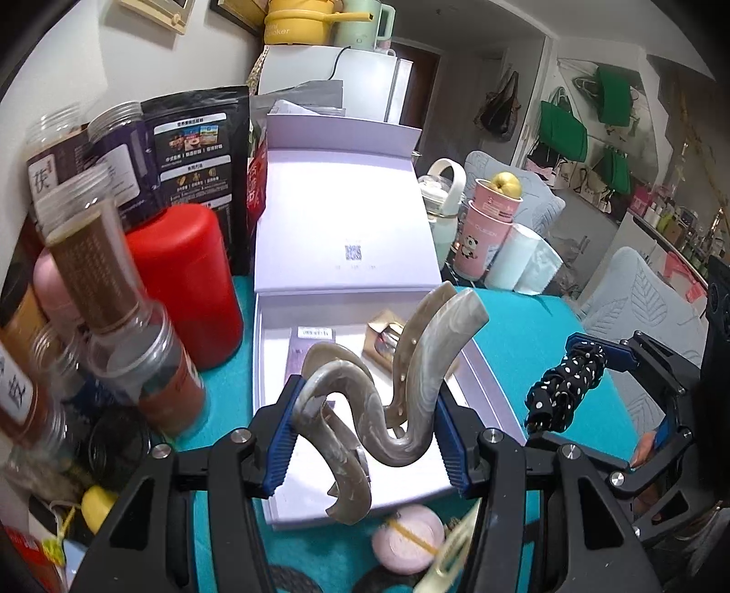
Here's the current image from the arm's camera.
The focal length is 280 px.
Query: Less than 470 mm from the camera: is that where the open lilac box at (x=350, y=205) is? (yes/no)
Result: yes
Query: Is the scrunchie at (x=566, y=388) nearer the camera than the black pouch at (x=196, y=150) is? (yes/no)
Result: yes
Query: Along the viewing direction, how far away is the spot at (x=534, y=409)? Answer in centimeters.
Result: 10.6 cm
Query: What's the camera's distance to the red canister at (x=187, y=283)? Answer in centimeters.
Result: 19.9 cm
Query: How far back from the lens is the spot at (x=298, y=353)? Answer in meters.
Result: 0.283 m
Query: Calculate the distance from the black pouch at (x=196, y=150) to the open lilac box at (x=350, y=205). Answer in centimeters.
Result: 20.3 cm
